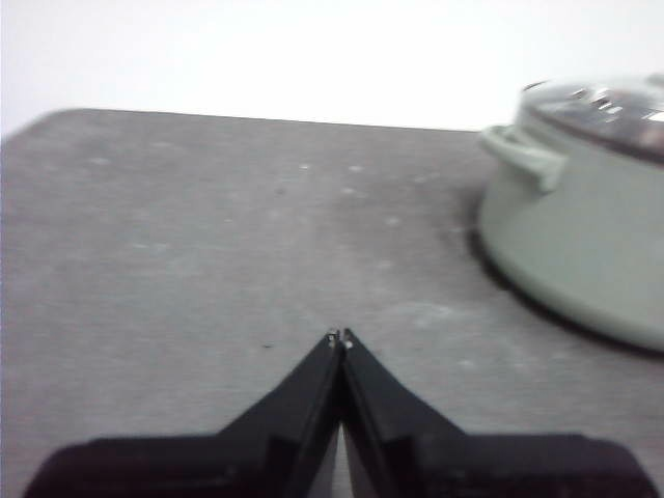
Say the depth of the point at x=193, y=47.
696 millimetres
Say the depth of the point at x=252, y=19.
689 millimetres
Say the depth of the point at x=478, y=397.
288 millimetres
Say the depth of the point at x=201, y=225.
436 millimetres
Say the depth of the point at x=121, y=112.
702 millimetres
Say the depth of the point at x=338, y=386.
114 millimetres
